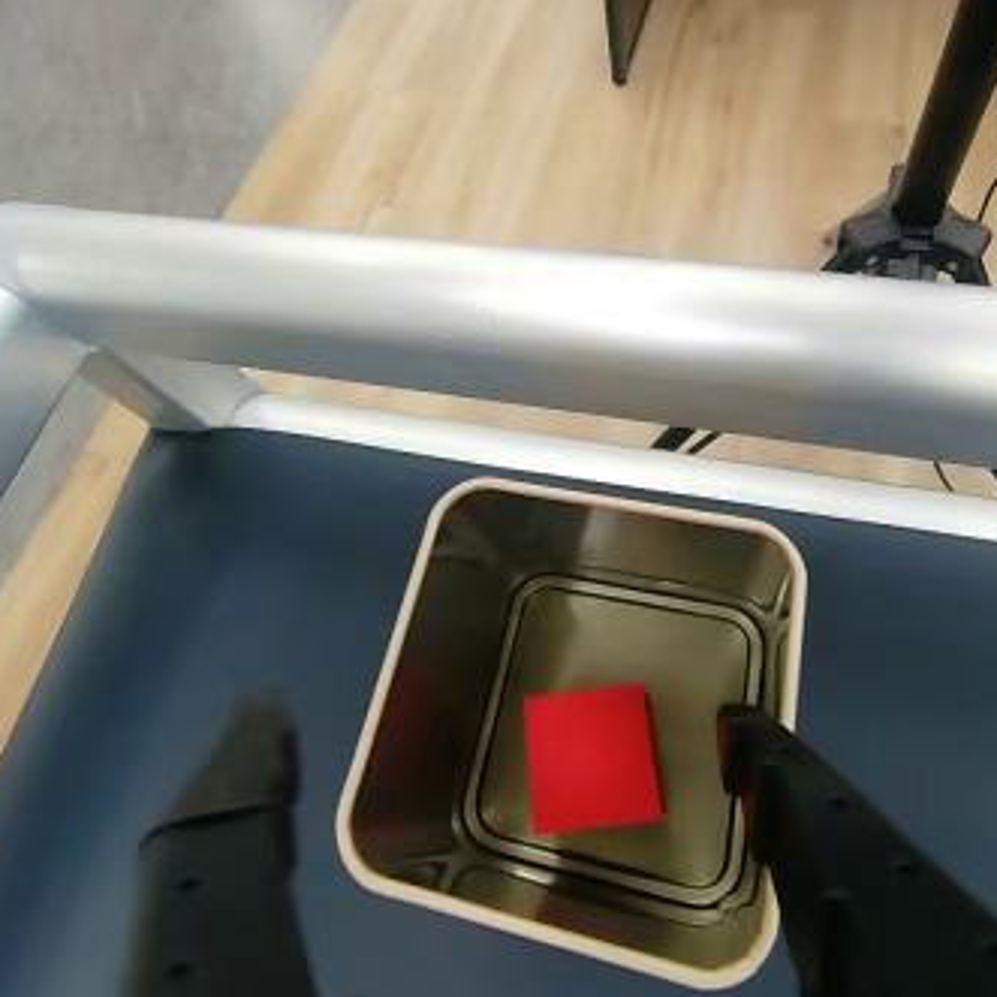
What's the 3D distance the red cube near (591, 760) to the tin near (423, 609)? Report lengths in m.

My estimate is 0.059 meters.

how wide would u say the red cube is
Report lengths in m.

Best guess: 0.030 meters.

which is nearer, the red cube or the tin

The nearer one is the tin.

